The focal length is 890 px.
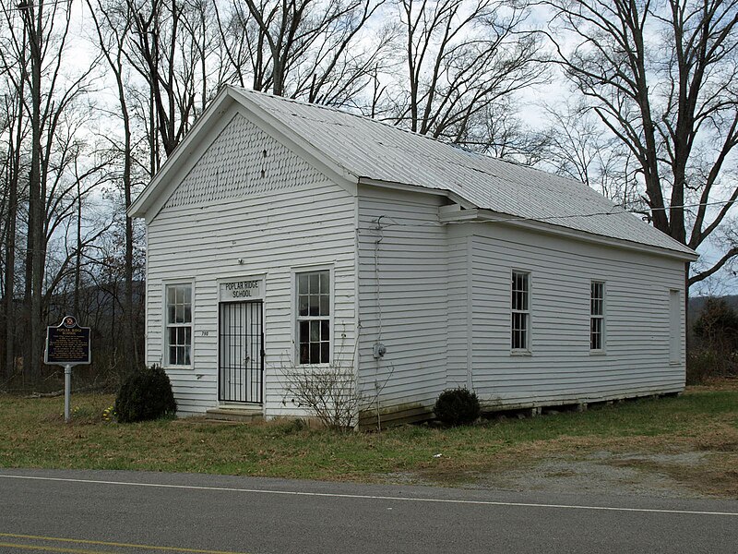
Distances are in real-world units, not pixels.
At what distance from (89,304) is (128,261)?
7771 mm

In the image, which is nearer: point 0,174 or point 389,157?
point 389,157

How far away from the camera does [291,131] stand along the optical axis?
16.4 meters

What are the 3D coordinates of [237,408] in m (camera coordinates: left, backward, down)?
(2.57, -17.48, 2.57)

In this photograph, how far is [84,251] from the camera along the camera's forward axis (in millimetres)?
39938

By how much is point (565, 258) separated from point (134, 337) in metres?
16.7

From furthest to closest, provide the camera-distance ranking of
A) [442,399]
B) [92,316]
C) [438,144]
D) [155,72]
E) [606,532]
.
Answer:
[92,316] → [155,72] → [438,144] → [442,399] → [606,532]

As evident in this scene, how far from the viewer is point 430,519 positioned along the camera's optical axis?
27.6ft

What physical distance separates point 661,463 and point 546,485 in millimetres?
2380

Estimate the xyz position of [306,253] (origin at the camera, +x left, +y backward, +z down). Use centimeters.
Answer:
(114, -1631, -43)

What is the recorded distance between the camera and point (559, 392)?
784 inches

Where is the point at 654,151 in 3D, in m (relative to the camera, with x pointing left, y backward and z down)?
(-10.99, -34.44, -4.81)

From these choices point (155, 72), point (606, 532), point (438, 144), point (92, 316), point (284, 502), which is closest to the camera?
point (606, 532)

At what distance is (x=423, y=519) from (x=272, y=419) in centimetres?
844

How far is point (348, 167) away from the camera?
50.5ft

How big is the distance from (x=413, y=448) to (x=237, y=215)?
6.35 metres

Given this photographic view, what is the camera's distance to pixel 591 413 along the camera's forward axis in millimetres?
19859

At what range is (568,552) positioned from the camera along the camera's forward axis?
22.7ft

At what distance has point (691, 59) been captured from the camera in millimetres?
33750

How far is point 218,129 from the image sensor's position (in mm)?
18156

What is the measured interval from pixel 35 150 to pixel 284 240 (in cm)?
1774

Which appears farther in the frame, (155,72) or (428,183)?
(155,72)

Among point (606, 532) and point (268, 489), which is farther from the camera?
point (268, 489)
